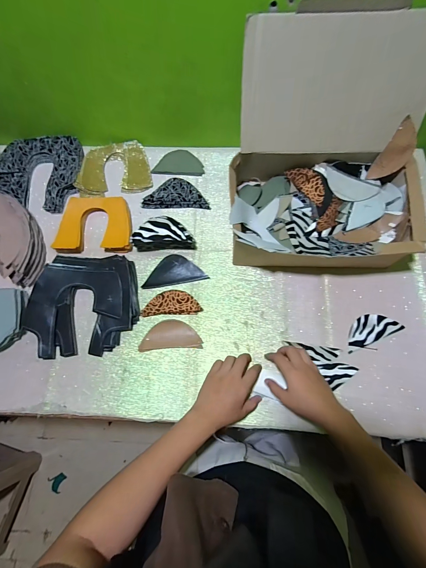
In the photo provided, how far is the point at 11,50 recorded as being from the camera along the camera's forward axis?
1.547 feet

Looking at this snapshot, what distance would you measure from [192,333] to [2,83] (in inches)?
24.06

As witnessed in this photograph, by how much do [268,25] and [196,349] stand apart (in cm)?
53.9

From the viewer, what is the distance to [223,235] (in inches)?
23.02

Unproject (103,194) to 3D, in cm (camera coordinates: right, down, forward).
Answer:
(-24.8, -20.3, 61.3)

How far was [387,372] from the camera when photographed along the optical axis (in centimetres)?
48.4

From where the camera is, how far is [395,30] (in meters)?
0.41

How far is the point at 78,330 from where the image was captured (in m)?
0.53

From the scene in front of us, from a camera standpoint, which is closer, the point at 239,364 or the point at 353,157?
the point at 239,364

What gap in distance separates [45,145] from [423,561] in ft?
2.97

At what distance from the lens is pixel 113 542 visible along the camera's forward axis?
0.949 ft

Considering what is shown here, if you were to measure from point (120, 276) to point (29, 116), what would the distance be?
426mm

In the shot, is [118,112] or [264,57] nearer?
[264,57]

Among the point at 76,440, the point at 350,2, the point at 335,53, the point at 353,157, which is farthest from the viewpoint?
the point at 76,440

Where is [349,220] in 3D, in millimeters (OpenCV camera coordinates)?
(264, -122, 524)

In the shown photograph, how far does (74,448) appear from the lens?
1.09 meters

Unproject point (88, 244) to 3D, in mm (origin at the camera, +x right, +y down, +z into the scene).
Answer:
(-266, -85, 578)

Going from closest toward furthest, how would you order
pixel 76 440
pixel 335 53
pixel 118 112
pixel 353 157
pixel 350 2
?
1. pixel 350 2
2. pixel 335 53
3. pixel 353 157
4. pixel 118 112
5. pixel 76 440

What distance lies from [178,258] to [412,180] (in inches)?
18.05

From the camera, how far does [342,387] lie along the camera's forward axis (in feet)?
1.59

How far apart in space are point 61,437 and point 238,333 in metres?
1.04

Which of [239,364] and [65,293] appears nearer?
[239,364]

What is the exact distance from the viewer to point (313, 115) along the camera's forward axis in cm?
49.1
